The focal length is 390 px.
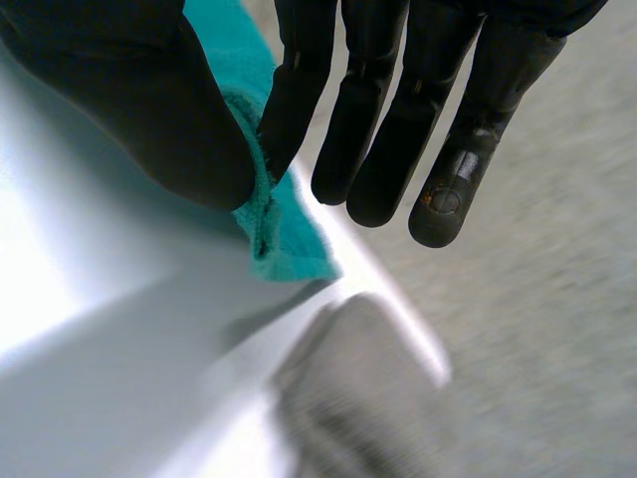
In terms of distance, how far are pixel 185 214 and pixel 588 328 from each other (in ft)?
1.887

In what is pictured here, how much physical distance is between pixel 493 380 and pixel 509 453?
0.440 feet

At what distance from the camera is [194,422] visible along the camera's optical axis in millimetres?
231

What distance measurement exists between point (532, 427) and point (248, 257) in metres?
0.560

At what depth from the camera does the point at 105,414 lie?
0.650 ft

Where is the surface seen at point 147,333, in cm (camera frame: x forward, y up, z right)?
(24.4, -6.1, -10.5)

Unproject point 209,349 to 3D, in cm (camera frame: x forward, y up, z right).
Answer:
(27.3, -7.9, -7.4)

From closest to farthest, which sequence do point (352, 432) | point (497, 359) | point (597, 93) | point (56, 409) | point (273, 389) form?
point (56, 409) → point (352, 432) → point (273, 389) → point (597, 93) → point (497, 359)

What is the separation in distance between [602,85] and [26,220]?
62.7 centimetres

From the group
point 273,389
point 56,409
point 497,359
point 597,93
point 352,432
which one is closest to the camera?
point 56,409

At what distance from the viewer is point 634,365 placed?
0.553m

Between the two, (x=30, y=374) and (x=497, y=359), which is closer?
(x=30, y=374)

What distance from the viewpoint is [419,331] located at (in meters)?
0.614

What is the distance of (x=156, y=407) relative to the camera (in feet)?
0.722

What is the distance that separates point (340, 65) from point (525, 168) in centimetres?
31.0

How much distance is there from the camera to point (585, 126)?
0.512 metres

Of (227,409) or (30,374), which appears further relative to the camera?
(227,409)

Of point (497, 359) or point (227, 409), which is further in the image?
point (497, 359)

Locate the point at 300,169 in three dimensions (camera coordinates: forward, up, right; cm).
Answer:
(64.4, 10.8, -2.5)

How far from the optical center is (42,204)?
0.242 m

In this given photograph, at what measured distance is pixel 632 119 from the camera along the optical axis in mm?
493

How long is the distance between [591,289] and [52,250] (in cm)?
63.8

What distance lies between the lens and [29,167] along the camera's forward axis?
0.824 feet
